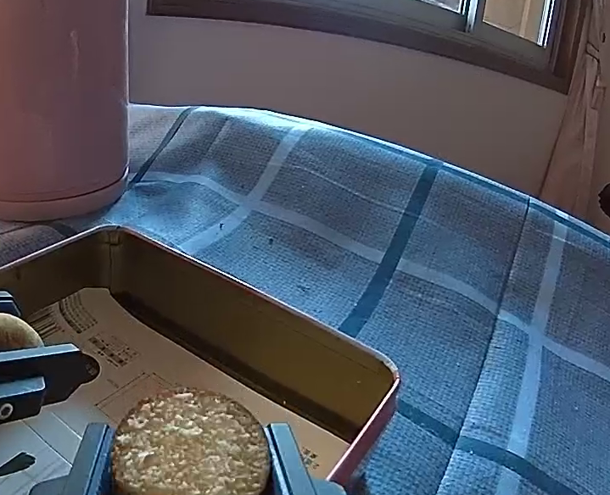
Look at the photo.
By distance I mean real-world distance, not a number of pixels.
Straight-line distance, pixel 489,157 to pixel 589,181: 24.7 in.
The depth of pixel 96,301 is 9.2 in.
Out of pixel 352,269 and pixel 281,152, closest to the camera is pixel 352,269.
In camera coordinates, pixel 589,181 has a depth of 83.5 in.
Pixel 489,157 lies at roughly 75.3 in from the camera.
Pixel 395,218 has a depth from the camera of 13.6 in.
The actual distance between pixel 395,218 and pixel 96,301 is close to 7.9 in.
